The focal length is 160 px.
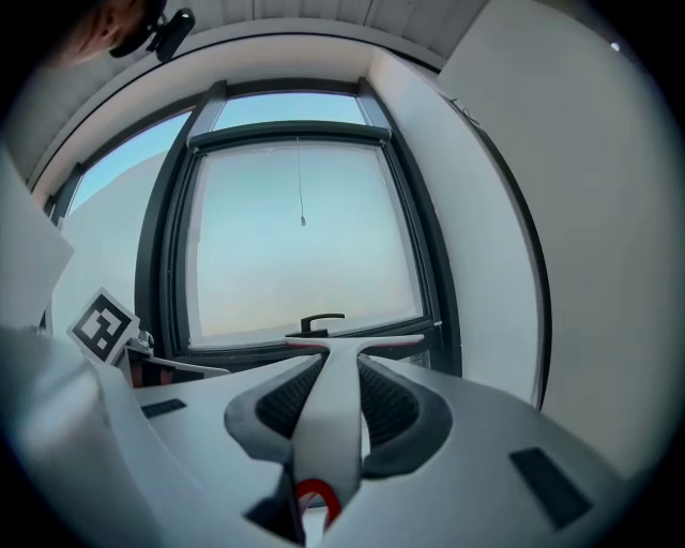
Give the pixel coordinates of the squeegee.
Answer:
(354,341)

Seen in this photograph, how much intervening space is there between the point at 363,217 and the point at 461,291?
16.26 inches

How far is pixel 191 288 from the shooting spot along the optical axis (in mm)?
403

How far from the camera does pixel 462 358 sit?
0.432m

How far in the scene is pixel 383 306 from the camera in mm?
519

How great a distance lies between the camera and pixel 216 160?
1.611 ft

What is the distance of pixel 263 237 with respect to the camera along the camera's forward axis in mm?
484

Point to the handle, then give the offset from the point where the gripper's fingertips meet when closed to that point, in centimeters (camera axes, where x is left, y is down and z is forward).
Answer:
(308,322), offset (8.1, 7.5, 32.9)

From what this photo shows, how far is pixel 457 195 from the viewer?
0.395 metres

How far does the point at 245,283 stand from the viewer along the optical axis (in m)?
0.449

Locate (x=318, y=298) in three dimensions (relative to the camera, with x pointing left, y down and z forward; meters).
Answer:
(0.067, 0.065, 0.484)

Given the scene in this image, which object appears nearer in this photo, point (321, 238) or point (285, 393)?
point (285, 393)

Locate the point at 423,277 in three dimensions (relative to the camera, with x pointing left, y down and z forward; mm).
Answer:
(-270, 4, 494)

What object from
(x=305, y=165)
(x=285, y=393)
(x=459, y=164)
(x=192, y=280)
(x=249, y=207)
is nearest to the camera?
(x=285, y=393)

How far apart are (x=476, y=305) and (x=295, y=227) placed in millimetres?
607

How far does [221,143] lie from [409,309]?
3.050 feet

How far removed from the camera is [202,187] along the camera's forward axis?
464mm

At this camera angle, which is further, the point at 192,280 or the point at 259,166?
the point at 259,166

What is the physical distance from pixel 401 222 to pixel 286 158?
0.520 m
